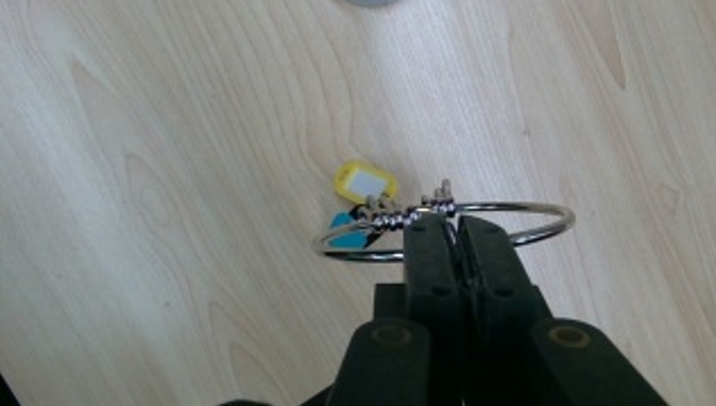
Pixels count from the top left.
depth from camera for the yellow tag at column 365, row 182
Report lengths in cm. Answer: Depth: 29.2 cm.
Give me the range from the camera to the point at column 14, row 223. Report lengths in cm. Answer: About 30.4 cm.
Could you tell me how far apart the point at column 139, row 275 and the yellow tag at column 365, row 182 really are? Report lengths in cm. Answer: roughly 14.6 cm
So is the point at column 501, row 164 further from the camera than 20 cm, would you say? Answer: Yes
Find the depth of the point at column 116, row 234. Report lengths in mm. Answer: Somewhere near 303 mm.
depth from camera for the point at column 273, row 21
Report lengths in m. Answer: That's 0.286 m.
